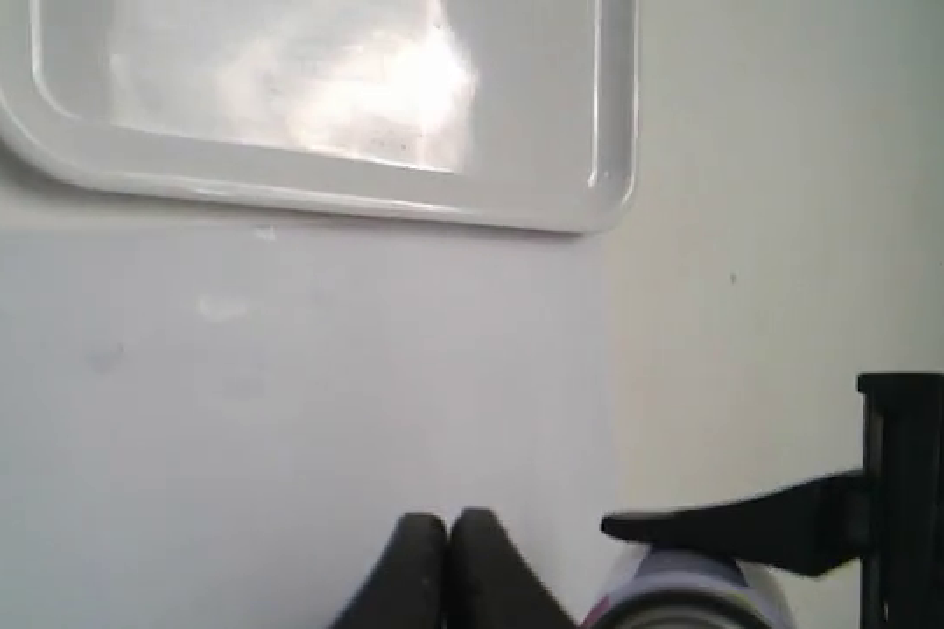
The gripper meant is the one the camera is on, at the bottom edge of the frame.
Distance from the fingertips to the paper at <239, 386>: 17.6cm.
